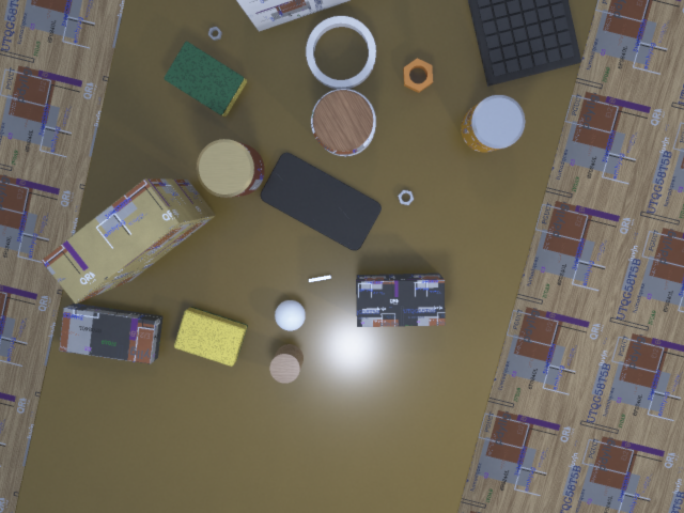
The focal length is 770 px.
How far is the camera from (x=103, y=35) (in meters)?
1.75

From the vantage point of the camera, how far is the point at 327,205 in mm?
1086

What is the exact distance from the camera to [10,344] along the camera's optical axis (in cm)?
182.0

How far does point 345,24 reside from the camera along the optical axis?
1049 millimetres

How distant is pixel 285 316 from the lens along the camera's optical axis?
106.8 centimetres

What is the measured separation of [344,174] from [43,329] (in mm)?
1048

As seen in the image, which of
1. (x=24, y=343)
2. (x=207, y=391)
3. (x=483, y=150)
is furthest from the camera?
(x=24, y=343)

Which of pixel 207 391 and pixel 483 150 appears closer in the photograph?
pixel 483 150

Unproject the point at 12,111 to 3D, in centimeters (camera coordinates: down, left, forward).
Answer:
(-32.9, 74.9, 176.9)

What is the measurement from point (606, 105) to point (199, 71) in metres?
1.04

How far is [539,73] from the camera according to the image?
3.481ft

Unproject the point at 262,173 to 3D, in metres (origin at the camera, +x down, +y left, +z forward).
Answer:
(-0.114, 0.109, 1.066)

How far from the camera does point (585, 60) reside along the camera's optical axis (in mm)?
1716

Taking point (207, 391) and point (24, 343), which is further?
point (24, 343)

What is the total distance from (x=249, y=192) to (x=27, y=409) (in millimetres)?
1079

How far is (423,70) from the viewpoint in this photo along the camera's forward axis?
1070mm

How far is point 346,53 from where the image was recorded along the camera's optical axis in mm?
1073

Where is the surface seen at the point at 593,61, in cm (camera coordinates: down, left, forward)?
(-43.4, -56.0, 171.5)

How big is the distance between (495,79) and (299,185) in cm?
30.6

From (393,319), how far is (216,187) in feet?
0.95

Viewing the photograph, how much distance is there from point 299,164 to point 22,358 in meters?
1.08

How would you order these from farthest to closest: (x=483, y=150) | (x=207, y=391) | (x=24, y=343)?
(x=24, y=343), (x=207, y=391), (x=483, y=150)
